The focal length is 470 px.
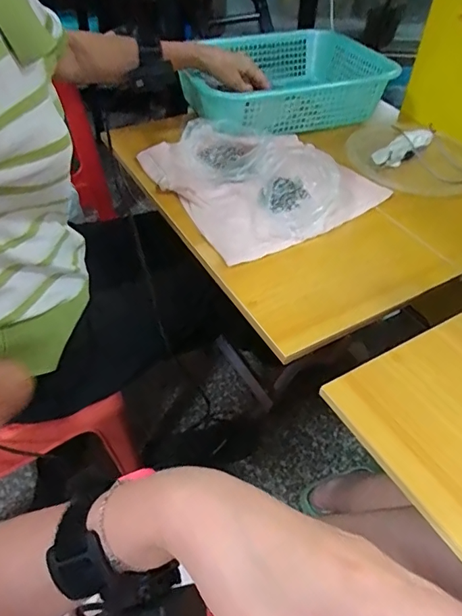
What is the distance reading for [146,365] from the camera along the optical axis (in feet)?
2.36

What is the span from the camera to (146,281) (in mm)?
742

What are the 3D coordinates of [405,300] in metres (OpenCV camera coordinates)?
(0.222, -0.010, 0.602)

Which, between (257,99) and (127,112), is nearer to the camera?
(257,99)

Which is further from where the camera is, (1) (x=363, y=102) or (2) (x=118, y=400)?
(1) (x=363, y=102)

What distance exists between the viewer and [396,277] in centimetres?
63.8

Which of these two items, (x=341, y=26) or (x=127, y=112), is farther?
(x=341, y=26)

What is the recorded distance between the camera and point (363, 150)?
869mm

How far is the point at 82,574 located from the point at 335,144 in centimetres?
81.5

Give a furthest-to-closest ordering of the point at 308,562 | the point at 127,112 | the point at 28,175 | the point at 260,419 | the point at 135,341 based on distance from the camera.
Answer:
the point at 260,419 > the point at 127,112 > the point at 135,341 > the point at 28,175 > the point at 308,562

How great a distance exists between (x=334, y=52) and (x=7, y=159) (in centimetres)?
86.7

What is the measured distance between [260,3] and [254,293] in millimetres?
918

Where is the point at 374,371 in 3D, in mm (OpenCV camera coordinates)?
(145, 65, 480)

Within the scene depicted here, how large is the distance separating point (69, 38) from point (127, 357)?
47.5 centimetres

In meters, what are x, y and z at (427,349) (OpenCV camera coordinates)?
(0.208, 0.044, 0.499)

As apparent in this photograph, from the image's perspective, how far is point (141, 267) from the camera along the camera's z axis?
2.467ft

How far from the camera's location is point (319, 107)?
2.860ft

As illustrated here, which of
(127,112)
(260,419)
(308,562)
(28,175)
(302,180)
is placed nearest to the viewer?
(308,562)

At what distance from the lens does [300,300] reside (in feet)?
1.99

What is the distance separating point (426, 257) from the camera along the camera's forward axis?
0.66 m

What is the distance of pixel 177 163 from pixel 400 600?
2.386 ft

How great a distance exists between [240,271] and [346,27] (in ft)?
5.04

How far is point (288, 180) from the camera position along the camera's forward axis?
77.8 cm
